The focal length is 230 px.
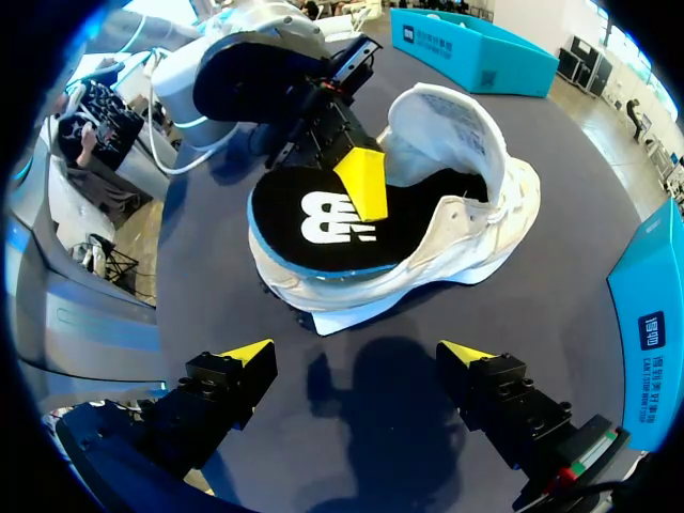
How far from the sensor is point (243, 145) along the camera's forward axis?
0.319m

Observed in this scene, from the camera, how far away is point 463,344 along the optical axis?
18.4 centimetres

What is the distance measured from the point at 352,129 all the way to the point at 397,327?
0.543 feet

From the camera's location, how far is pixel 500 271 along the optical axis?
200 millimetres

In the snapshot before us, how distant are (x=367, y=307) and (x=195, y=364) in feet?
0.481

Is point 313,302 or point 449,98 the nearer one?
point 449,98

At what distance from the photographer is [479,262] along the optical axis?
6.34 inches

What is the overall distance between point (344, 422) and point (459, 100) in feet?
0.819

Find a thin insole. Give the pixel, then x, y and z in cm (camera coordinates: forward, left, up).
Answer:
(311, 219), at (10.5, 2.2, 2.1)

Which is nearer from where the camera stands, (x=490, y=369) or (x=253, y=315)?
(x=490, y=369)

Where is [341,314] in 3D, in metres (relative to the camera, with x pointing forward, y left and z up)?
(0.195, 0.014, -0.046)

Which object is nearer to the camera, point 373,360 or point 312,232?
point 312,232

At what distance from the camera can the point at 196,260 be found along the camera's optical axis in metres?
0.252

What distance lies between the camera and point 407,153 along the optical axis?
136mm

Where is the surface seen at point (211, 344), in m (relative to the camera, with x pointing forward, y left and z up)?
(0.211, 0.171, -0.096)

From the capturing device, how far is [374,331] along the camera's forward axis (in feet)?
0.651

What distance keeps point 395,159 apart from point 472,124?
2.59 inches

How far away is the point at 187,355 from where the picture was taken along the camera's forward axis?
0.685 feet
